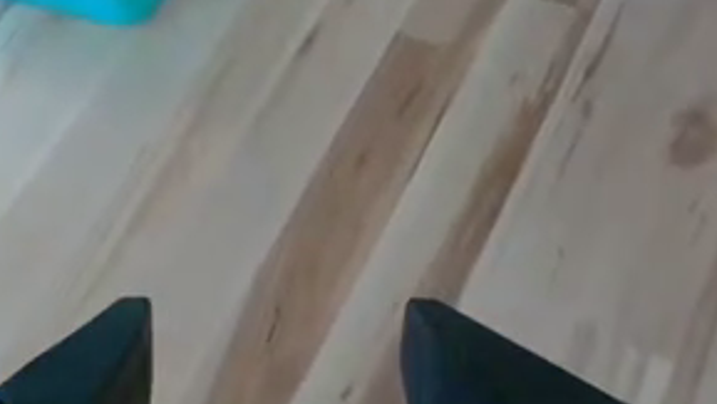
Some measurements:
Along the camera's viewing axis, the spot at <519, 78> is 0.425 m out.
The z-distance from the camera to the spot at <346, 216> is 0.390 m.
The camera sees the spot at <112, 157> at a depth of 0.410 m.
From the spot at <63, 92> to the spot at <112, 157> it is 0.056 m.
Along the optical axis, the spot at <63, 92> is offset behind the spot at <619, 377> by 0.077 m.
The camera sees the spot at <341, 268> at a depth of 0.378 m.
